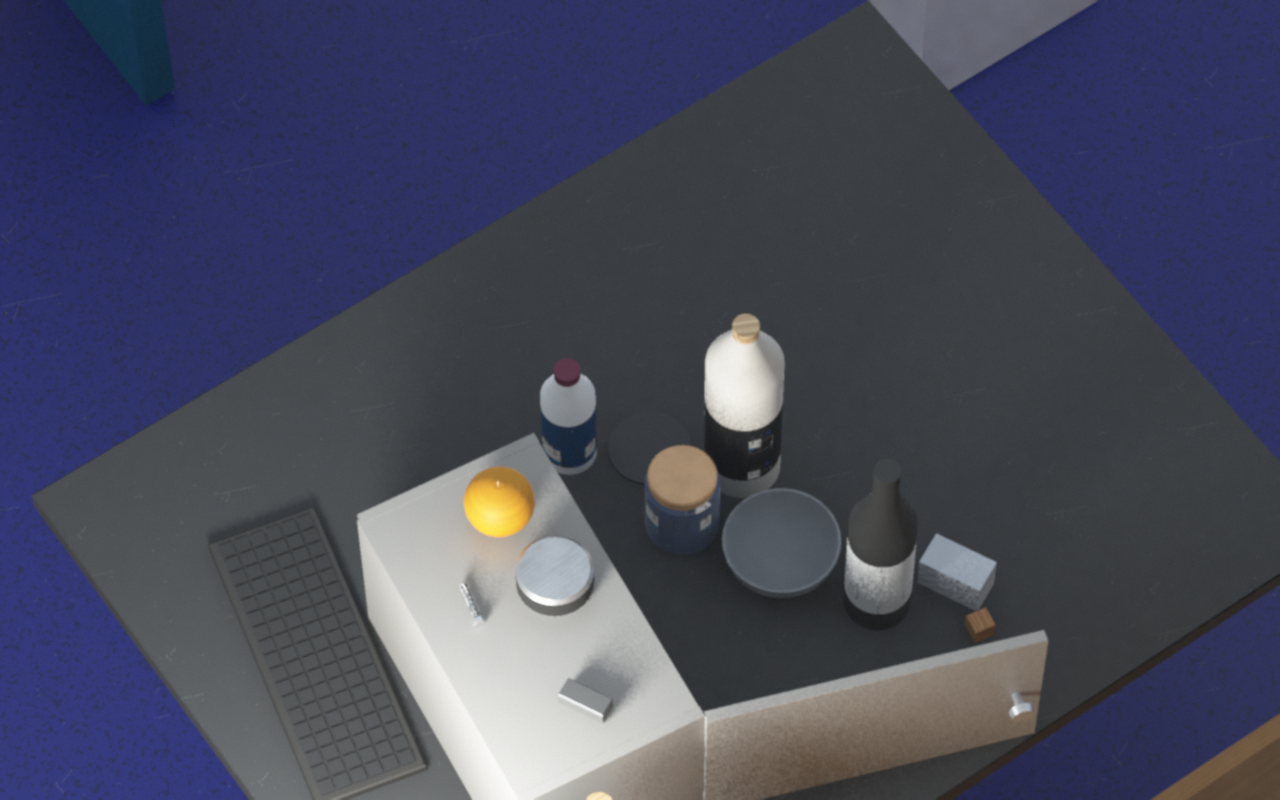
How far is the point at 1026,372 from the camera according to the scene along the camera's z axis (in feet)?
18.115

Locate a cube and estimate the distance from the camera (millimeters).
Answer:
(980, 625), 5326 millimeters

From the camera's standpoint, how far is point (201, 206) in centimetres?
659.7

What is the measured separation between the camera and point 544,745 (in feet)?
16.493

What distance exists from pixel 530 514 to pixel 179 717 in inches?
47.68

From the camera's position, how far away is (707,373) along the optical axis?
5.255 m

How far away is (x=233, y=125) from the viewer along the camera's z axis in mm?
6665

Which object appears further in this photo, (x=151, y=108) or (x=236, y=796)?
(x=151, y=108)

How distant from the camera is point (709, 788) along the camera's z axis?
17.004 ft

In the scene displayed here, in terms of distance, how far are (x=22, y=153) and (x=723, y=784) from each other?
1909mm

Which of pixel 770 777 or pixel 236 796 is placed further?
pixel 236 796

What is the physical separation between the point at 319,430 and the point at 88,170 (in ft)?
4.139

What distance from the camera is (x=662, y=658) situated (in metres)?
5.079

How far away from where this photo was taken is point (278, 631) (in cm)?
533.5

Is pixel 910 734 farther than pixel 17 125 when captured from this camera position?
No

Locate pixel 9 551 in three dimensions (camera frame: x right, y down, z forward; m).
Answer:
(-0.844, 0.203, 6.321)

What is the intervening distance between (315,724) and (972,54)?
1.814m

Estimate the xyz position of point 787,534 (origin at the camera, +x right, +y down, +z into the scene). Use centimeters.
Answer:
(16.9, 15.4, 540.8)
